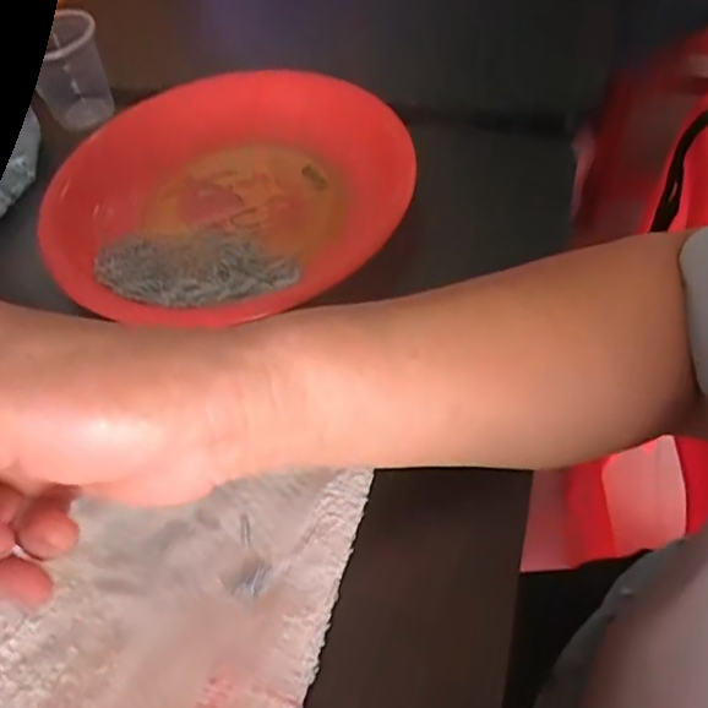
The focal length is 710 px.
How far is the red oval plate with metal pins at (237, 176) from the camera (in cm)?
44.0
